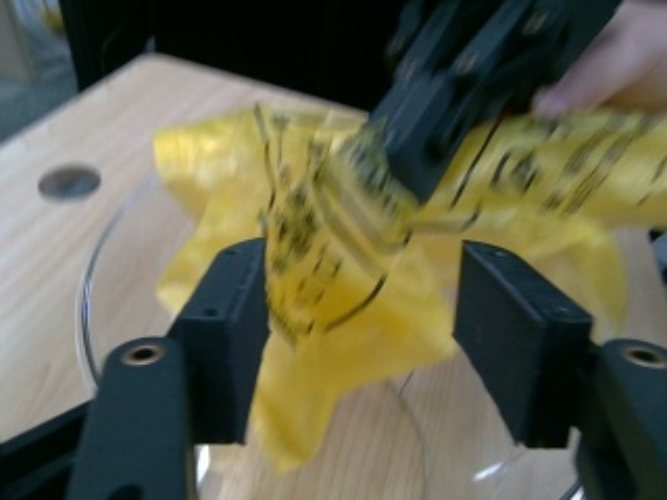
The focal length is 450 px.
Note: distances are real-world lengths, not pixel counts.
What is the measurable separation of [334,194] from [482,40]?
66mm

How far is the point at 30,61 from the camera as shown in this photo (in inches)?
63.99

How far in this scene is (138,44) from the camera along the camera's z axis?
1466 mm

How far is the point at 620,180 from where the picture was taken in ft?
0.485

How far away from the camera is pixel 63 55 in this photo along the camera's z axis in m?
1.809

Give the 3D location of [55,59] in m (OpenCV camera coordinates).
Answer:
(-1.129, -0.774, 1.782)

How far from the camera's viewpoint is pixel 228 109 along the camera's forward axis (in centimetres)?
49.1

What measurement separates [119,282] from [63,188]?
0.121 m

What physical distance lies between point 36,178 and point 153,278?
15.7cm

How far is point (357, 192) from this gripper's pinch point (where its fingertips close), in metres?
0.030

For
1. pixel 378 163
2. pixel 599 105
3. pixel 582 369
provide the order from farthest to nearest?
pixel 599 105
pixel 378 163
pixel 582 369

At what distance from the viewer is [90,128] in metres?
0.434

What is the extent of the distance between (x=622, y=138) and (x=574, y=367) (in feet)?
0.357

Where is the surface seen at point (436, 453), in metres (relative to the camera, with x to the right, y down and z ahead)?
(0.060, 0.120, 0.266)

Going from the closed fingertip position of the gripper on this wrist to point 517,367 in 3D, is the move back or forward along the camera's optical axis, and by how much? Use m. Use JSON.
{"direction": "back", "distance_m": 0.036}

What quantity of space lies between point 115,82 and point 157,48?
42.66 inches

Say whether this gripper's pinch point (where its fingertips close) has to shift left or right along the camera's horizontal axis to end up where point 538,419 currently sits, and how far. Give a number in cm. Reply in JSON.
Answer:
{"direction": "right", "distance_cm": 2.6}

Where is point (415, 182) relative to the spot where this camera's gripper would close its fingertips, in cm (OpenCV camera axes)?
(1.6, -2.6, 1.8)

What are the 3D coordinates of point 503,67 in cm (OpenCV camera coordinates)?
(5.2, -5.6, 13.9)

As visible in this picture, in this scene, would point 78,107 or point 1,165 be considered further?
point 78,107

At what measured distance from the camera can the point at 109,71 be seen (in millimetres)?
1414

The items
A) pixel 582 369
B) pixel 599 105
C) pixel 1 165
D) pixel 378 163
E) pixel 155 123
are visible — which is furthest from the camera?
pixel 155 123

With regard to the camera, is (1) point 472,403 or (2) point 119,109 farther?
(2) point 119,109

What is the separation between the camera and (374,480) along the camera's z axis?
25.0 cm

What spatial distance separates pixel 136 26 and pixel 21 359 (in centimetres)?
147.6

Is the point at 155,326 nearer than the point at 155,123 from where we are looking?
Yes

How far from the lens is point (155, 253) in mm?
337
